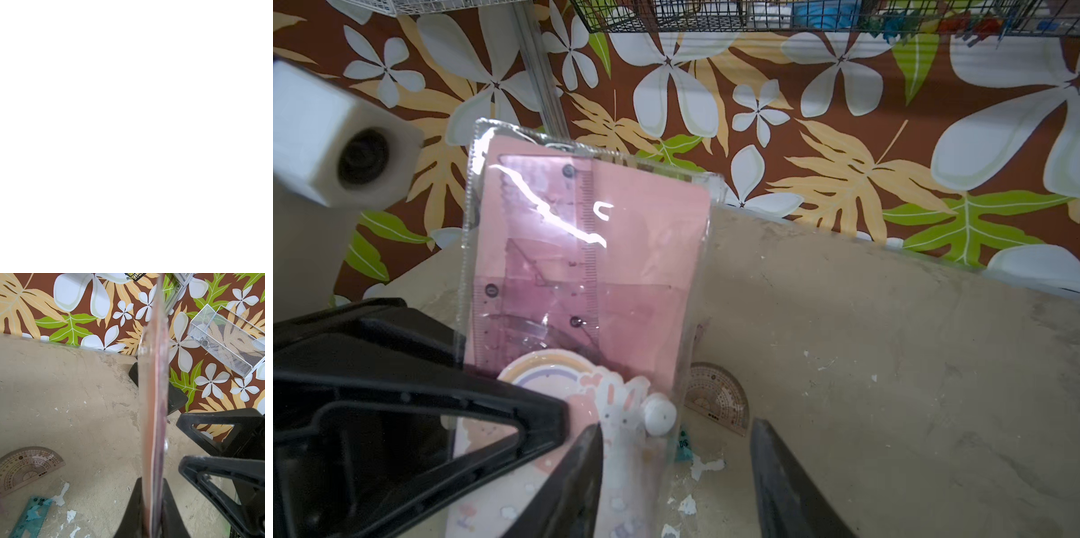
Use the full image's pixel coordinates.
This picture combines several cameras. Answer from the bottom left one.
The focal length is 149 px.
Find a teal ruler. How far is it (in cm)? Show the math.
Position in the image: (32, 516)
Endpoints: (21, 513), (42, 525)
Size in pixels = sqrt((42 - 21)^2 + (525 - 513)^2) = 24 px
True size ≈ 3.1 cm
Depth = focal length * true size / size in pixels = 149 * 3.1 / 24 = 19.2 cm
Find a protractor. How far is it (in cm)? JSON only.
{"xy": [24, 467], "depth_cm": 23.0}
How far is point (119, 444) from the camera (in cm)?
36.5
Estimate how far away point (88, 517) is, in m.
0.239
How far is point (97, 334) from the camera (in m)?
0.597
